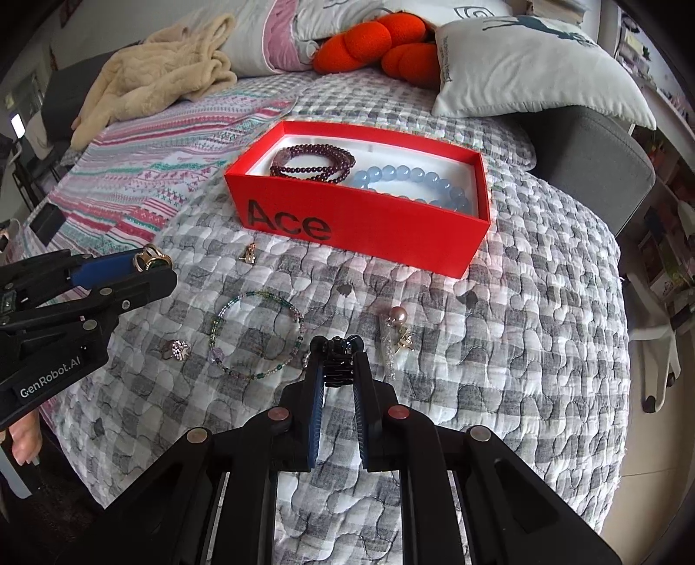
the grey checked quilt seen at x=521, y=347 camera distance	151 millimetres
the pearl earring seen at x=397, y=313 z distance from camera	161 millimetres
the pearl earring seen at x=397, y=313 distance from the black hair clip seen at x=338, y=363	57 millimetres
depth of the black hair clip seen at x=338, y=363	121 millimetres
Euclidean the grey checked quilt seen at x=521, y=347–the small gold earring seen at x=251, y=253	209 millimetres
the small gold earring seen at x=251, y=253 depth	196 millimetres
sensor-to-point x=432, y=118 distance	351 millimetres
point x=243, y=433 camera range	67 millimetres
